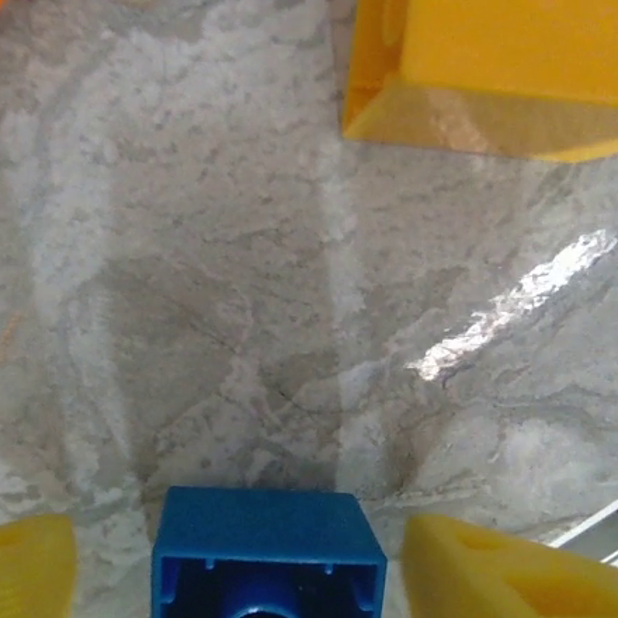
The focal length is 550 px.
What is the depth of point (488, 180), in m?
0.088
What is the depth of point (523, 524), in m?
0.097
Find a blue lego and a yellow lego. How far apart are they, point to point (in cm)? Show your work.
Blue lego: pixel (268, 579), depth ≈ 8.0 cm
Yellow lego: pixel (565, 80), depth ≈ 6.0 cm
Offset across the image ≈ 7.0 cm
Depth offset = 8.0 − 6.0 = 2.0 cm
Total distance = √(offset across the image² + depth offset²) = √(7.0² + 2.0²) = 7.3 cm
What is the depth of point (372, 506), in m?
0.097
